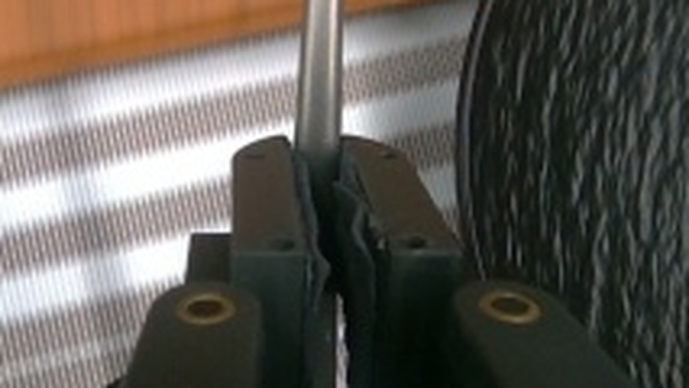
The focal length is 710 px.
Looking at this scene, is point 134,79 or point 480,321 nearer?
point 480,321

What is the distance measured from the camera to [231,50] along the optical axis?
0.186 meters

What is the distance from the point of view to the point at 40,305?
0.172 meters

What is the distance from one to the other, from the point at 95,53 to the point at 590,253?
5.41 inches

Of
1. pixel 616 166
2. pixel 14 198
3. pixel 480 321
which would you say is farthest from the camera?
pixel 616 166

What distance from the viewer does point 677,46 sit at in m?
0.201

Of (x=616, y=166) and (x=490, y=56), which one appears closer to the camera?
(x=490, y=56)

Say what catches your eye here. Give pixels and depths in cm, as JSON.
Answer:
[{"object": "striped placemat", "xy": [37, 202], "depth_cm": 17.2}]

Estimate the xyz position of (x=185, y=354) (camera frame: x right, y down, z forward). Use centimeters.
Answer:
(-1.4, 1.4, 6.3)

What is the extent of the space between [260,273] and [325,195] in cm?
2.6

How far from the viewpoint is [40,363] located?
172 mm

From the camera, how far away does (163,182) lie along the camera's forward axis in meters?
0.180

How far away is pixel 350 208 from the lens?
90mm

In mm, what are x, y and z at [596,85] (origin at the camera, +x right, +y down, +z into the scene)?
(65, -29, 191)

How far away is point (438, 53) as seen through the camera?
201mm

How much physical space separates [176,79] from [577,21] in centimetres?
10.5

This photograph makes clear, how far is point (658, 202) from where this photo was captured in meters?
0.200

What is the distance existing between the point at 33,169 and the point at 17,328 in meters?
0.040
